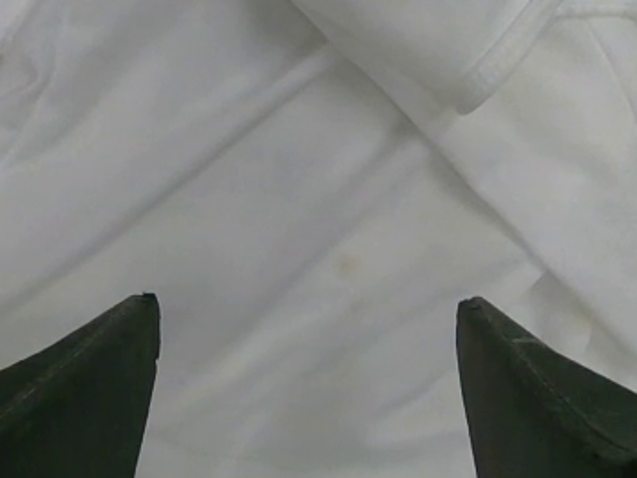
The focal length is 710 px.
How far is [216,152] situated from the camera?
0.20m

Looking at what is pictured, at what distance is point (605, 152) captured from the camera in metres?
0.22

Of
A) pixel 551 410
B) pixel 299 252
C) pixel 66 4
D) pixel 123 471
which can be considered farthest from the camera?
pixel 299 252

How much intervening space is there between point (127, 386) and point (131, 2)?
112mm

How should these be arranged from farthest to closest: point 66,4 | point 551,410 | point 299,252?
1. point 299,252
2. point 66,4
3. point 551,410

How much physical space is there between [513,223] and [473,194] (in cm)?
1.6

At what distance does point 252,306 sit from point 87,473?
11.0 centimetres

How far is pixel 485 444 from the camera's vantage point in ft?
0.41

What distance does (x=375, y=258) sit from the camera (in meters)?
0.22

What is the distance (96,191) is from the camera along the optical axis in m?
0.20

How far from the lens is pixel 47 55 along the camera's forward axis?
0.19 metres

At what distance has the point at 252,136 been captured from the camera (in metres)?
0.20

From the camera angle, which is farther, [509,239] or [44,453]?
[509,239]

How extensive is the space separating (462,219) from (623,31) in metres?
0.07

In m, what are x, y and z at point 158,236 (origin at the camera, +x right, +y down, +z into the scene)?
(-0.046, -0.001, 0.207)

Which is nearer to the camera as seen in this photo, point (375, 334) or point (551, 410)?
point (551, 410)

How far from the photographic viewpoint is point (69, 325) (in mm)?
207

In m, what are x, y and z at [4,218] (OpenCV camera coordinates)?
(-0.086, -0.006, 0.195)

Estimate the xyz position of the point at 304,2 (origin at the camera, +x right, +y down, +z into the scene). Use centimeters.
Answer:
(-0.3, -6.1, 18.2)

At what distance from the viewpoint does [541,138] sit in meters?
0.22

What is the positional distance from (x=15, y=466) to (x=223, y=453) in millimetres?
144

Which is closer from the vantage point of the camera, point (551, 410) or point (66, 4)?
point (551, 410)

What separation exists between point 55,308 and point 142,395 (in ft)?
0.26
